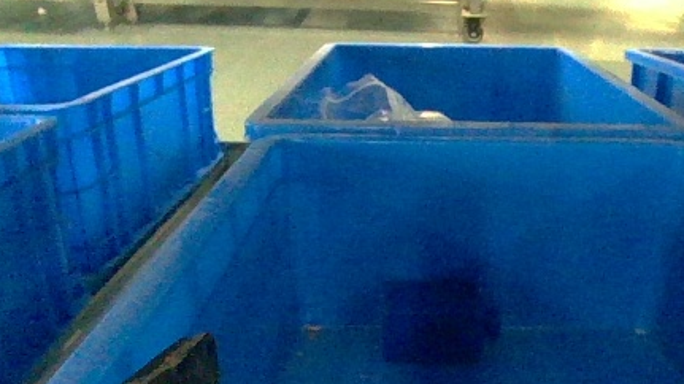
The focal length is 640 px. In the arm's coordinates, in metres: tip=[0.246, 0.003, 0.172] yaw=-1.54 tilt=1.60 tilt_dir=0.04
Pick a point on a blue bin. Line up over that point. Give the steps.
Blue bin: at (270, 238)
Going straight down, the gripper lands: below the image
Offset right in the image ≈ -0.109 m
Offset up in the image ≈ 0.288 m
Image right, in the arm's axes = (cos(yaw), sin(yaw)) = (cos(-1.54), sin(-1.54)) = (0.031, -1.000)
Image up, in the arm's axes = (-sin(yaw), cos(yaw)) = (1.000, 0.031)
Move = offset right × image right + offset up × image up = -0.109 × (0.031, -1.000) + 0.288 × (1.000, 0.031) = (0.285, 0.118) m
Target = tip + move = (0.246, 0.003) + (0.285, 0.118) = (0.531, 0.121) m
Distance to move = √(0.285² + 0.118²) = 0.308 m
Lined up before the move (within 0.02 m)? 0.308 ≥ 0.02, so no
